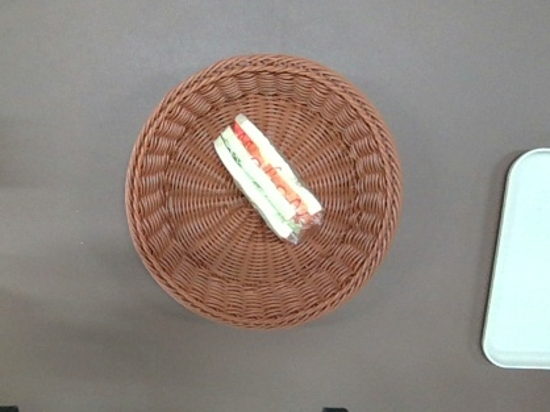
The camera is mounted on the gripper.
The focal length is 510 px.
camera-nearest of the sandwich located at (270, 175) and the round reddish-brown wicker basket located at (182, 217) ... The sandwich
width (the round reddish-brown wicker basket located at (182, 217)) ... 29.1 centimetres
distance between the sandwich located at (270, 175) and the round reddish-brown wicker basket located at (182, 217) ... 13.4 centimetres
